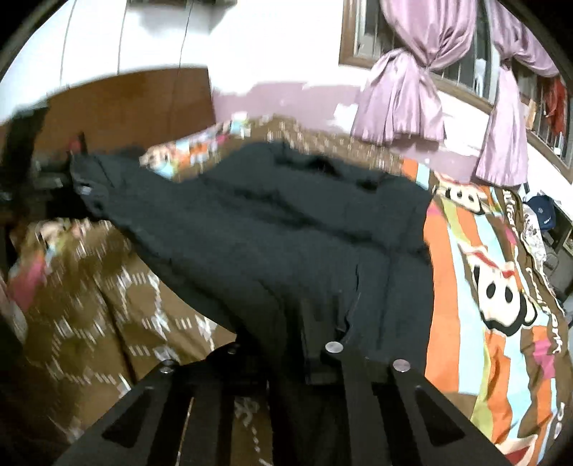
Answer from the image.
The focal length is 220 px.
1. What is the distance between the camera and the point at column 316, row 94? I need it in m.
Maybe 0.991 m.
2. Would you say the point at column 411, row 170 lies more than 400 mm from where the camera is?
yes
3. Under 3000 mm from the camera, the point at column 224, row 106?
yes
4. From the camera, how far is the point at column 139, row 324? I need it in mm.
About 217 mm from the camera.
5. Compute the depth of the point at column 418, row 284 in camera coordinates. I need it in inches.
I'd say 11.0 in.
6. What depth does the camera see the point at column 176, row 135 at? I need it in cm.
The point at column 176, row 135 sits about 105.1 cm away.
